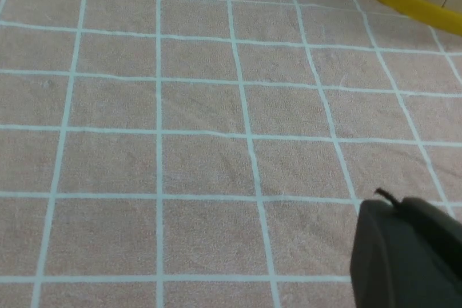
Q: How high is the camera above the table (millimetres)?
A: 204 mm
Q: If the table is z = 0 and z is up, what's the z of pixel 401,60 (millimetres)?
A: 0 mm
